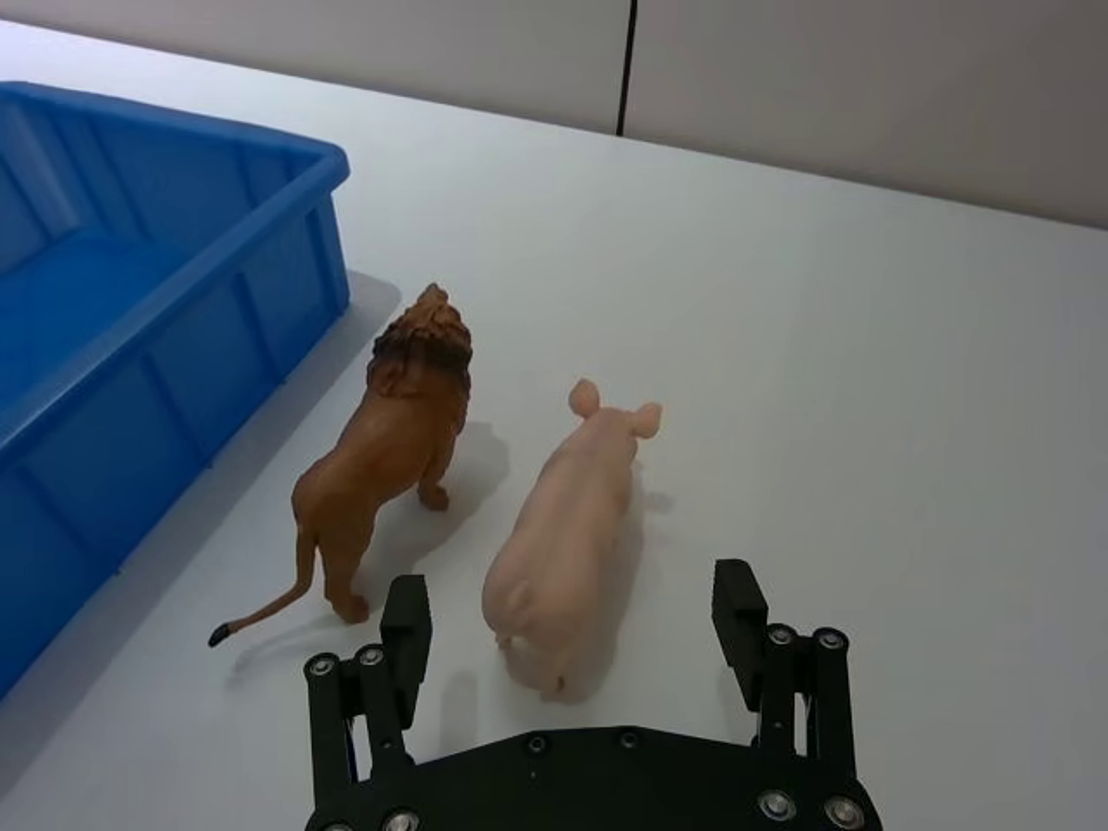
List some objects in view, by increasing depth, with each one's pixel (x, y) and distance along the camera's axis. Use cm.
pink pig figurine: [544, 587], 18.2 cm
brown lion figurine: [404, 430], 21.1 cm
blue plastic bin: [163, 272], 32.6 cm

